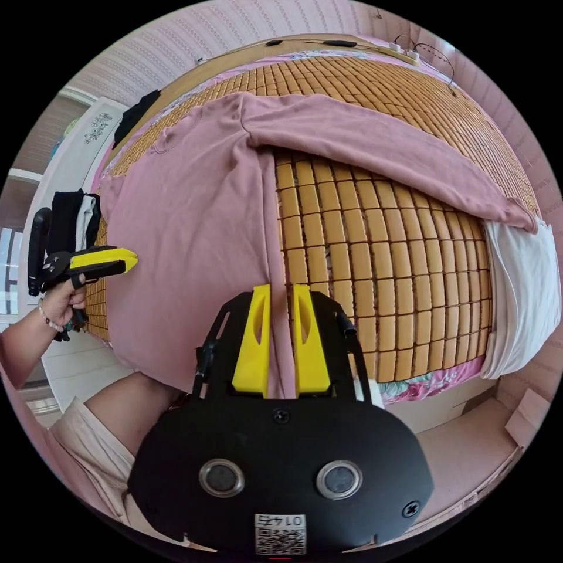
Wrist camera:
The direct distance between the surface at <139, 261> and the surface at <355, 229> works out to 0.35 m.
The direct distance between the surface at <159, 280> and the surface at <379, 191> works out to 0.32 m.
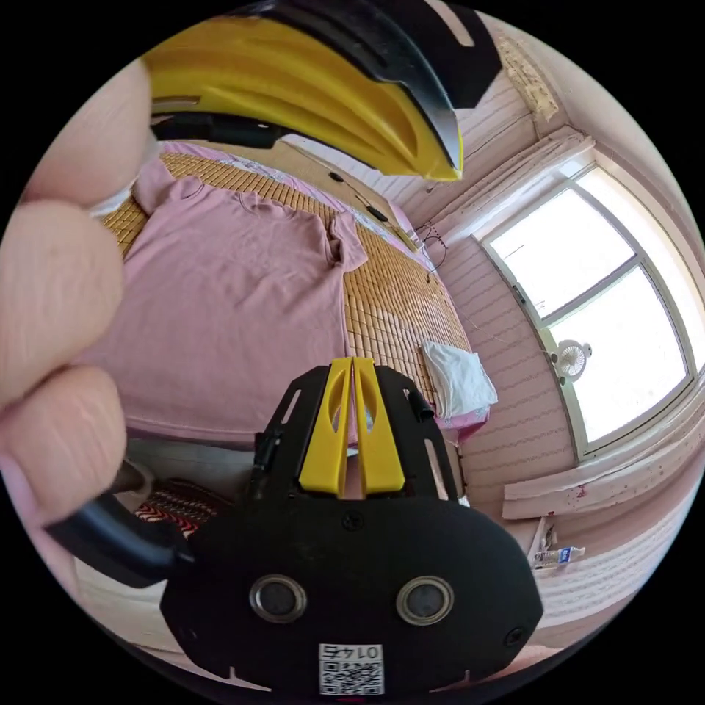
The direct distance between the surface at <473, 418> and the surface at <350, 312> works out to 0.55 m.
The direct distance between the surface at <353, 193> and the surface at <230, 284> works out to 1.11 m.
